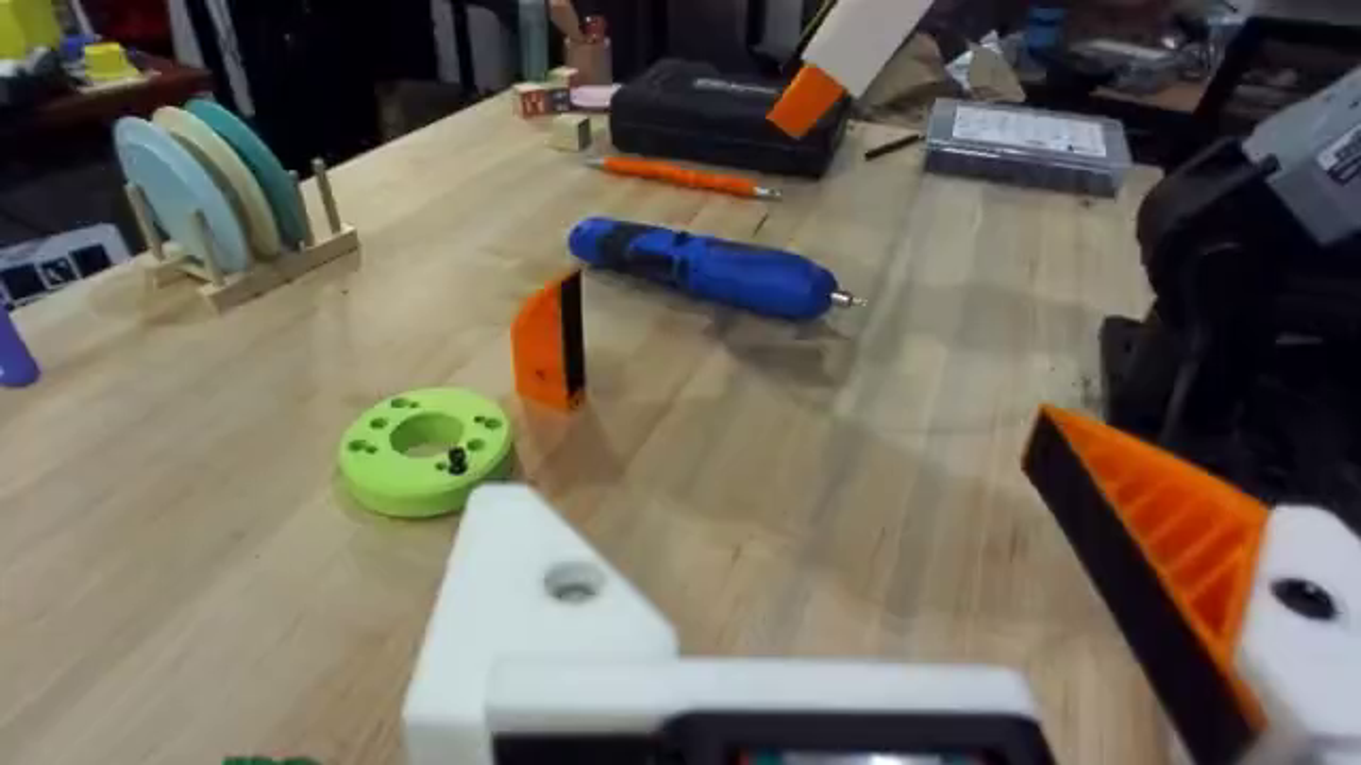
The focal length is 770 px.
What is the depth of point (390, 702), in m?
0.31
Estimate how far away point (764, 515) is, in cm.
40.0
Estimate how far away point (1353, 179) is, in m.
0.31
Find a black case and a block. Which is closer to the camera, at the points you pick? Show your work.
Black case: at (724, 107), depth ≈ 77.4 cm
Block: at (549, 343), depth ≈ 44.0 cm
Depths: 44.0 < 77.4
Closer: block
